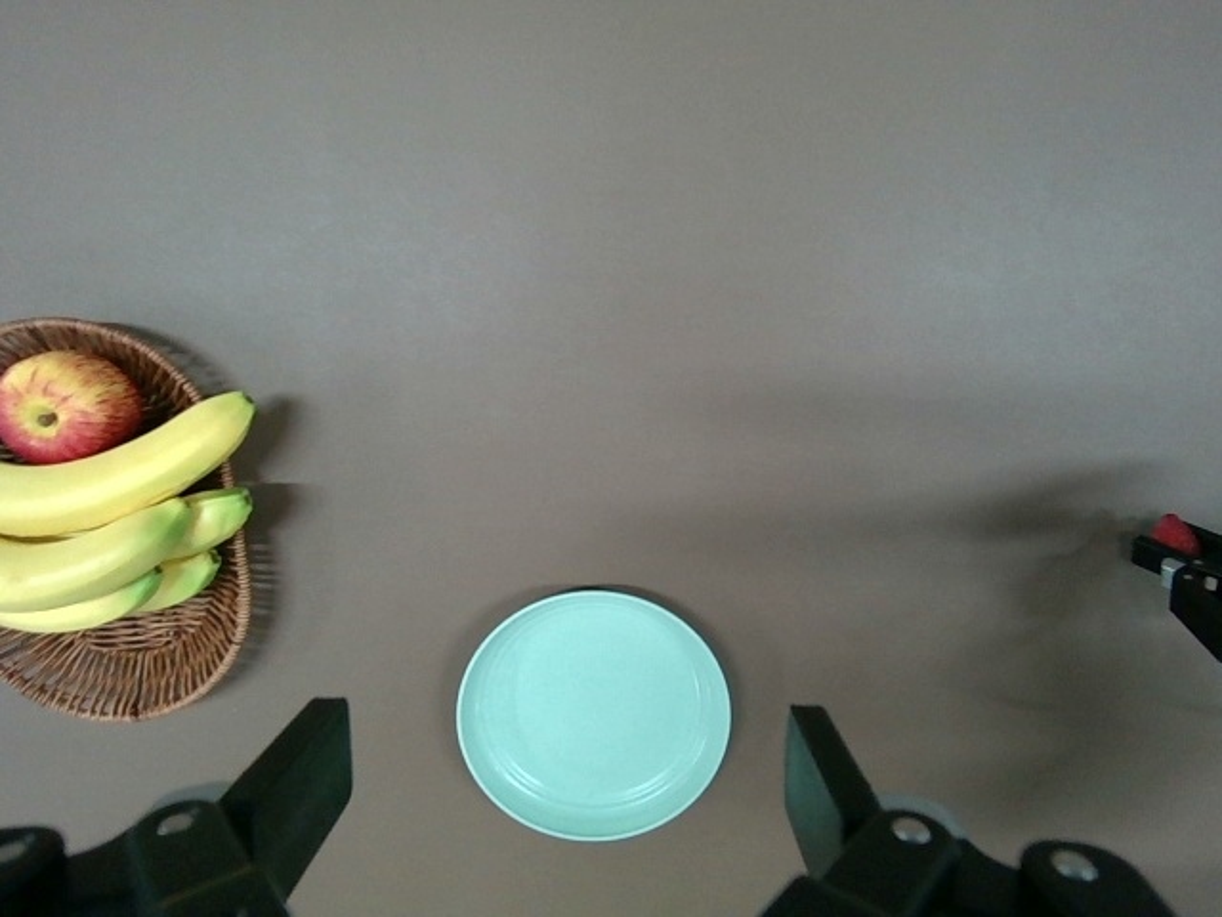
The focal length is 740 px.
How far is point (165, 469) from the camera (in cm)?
44.3
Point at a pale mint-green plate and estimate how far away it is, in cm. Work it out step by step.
Location: (592, 698)
Opposite edges: (457, 715), (730, 715)
Size in pixels = 730 - 457 = 273 px
Physical size ~ 20.0 cm
Distance from the camera = focal length * physical size / size in pixels = 740 * 20.0 / 273 = 54.2 cm
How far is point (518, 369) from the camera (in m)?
0.512
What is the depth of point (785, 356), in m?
0.514
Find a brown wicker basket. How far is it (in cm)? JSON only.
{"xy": [142, 667], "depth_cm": 53.6}
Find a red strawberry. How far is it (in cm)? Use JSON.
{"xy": [1173, 533], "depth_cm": 50.4}
